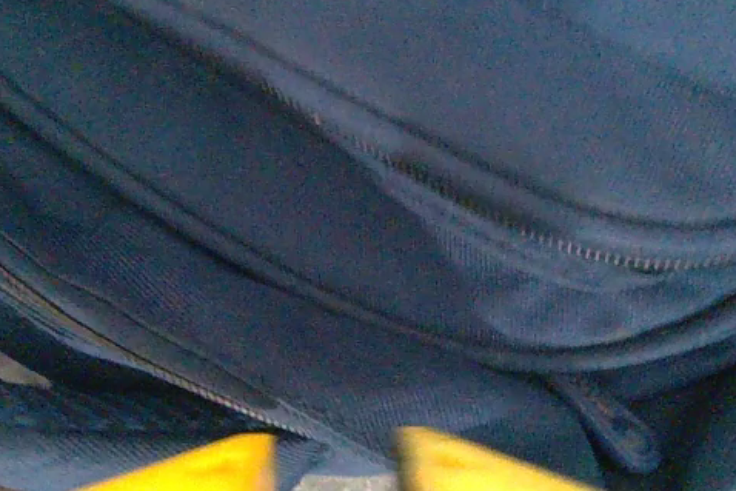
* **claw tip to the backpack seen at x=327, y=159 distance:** 5.8cm
